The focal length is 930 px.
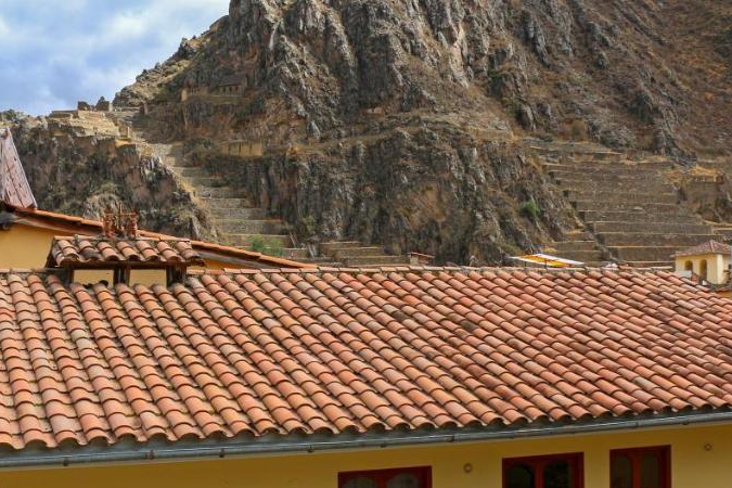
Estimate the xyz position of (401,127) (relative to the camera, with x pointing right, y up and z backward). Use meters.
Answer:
(2.27, 7.61, -61.89)

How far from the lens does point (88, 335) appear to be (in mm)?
7780

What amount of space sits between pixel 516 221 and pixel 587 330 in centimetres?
4781

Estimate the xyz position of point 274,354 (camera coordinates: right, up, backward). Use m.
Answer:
(-0.78, -0.94, -7.90)

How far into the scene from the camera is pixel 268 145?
2469 inches

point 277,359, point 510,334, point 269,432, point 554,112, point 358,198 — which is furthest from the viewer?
point 554,112

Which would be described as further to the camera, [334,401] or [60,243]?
[60,243]

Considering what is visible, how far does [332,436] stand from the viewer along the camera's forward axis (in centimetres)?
677

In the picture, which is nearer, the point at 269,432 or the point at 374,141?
the point at 269,432

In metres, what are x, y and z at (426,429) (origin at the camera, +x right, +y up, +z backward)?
(0.45, -1.40, -7.02)

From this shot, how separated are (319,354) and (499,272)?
3789 mm

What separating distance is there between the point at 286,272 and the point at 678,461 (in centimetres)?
431

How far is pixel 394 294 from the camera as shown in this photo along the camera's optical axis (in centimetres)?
997

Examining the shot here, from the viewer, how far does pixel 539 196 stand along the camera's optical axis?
5927 centimetres

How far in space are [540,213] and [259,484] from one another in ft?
172

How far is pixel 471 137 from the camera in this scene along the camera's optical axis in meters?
60.4

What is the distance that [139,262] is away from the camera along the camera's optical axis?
9021 millimetres

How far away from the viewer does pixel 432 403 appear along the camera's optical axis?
7320 mm

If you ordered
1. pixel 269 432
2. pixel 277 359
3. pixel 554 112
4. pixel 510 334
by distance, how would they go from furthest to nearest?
pixel 554 112 > pixel 510 334 > pixel 277 359 > pixel 269 432

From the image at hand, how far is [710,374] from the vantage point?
8.76m

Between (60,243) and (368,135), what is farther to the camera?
(368,135)

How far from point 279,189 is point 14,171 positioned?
1679 inches

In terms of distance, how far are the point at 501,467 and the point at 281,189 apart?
53.1 m
